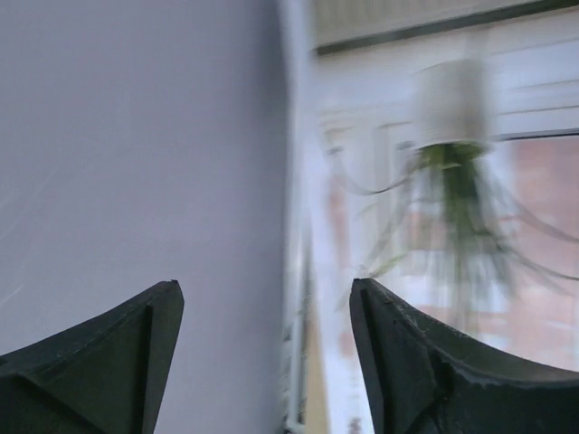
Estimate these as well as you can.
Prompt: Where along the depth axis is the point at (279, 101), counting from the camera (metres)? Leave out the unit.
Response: 0.291

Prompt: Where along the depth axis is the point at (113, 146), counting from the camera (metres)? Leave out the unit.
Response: 0.173

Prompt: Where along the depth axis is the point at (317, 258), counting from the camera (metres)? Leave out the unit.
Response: 0.299

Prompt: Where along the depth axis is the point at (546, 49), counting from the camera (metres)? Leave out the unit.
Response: 0.202

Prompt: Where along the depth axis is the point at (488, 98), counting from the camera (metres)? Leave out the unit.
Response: 0.221

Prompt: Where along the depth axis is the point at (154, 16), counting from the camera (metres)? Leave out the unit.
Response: 0.182

